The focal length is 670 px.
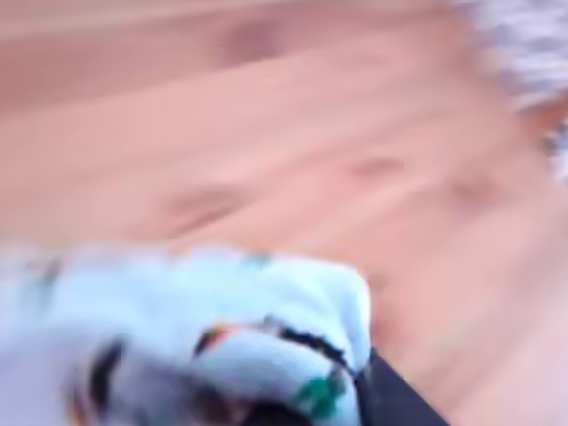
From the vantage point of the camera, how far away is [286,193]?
42.7 centimetres

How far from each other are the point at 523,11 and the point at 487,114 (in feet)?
0.608

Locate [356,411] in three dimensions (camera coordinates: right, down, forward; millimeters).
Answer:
(12, 32, 105)

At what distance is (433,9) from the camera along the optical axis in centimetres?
62.8

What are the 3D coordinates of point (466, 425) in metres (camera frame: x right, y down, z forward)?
(0.118, 0.137, 0.423)

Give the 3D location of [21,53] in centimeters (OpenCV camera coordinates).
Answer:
(-14.0, -8.5, 36.8)

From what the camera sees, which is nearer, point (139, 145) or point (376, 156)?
point (139, 145)

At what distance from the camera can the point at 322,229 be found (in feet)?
1.412

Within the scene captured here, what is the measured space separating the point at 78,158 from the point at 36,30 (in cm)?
8.1

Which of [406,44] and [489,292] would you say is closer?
[489,292]

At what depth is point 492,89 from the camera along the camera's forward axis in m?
0.627

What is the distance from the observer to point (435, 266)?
1.556 feet

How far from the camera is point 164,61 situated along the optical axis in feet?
1.378

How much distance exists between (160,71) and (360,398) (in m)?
0.340

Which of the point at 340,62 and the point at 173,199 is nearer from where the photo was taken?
the point at 173,199

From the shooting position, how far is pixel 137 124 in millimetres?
388

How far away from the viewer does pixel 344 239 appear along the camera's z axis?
437mm

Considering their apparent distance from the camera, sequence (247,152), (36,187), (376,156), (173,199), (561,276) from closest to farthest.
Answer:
(36,187), (173,199), (247,152), (376,156), (561,276)

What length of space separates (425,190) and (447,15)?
0.225 metres

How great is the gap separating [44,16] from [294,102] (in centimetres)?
16.6

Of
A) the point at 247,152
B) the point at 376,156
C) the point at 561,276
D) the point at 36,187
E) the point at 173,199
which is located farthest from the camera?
the point at 561,276

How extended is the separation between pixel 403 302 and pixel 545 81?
1.309 feet

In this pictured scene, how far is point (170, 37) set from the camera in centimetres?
43.1
